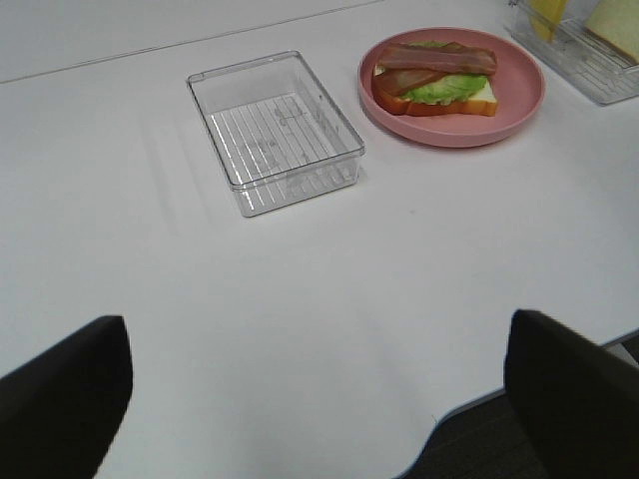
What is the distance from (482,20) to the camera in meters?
0.706

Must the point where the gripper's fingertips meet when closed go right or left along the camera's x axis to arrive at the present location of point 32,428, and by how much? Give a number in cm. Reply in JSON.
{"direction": "left", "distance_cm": 4.6}

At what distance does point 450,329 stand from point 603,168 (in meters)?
0.259

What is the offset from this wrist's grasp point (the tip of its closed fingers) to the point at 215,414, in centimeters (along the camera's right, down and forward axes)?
(-7.3, 10.8, 23.1)

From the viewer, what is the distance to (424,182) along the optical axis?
49.9cm

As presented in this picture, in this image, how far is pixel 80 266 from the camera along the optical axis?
43.8 centimetres

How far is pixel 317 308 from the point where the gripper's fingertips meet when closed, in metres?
0.288

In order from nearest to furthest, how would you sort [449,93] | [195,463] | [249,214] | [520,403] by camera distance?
[520,403]
[195,463]
[249,214]
[449,93]

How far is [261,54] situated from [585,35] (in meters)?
0.435

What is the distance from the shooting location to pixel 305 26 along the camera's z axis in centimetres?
70.5

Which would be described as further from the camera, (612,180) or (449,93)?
(449,93)

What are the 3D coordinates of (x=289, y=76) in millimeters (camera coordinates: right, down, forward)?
(-34, -168, 587)

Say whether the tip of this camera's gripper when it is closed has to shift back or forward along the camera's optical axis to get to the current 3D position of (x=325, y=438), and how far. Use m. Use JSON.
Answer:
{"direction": "forward", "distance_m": 0.219}

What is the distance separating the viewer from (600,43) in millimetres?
651

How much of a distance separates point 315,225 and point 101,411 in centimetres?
36.5

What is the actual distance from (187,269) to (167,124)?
21.2 cm

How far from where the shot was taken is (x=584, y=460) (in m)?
0.091

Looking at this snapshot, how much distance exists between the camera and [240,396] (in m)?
0.359

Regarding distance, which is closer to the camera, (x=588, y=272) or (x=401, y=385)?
(x=401, y=385)

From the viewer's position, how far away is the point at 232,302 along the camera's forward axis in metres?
0.411

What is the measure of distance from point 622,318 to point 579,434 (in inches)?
14.16

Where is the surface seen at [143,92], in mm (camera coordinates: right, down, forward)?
(-214, -154, 609)

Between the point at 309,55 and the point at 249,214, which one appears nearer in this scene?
the point at 249,214

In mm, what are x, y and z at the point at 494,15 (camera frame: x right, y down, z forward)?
(254, -290, 714)

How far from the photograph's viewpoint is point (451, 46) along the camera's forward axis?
0.599 meters

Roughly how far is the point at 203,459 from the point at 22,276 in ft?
0.767

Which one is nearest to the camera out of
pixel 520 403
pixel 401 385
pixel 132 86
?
pixel 520 403
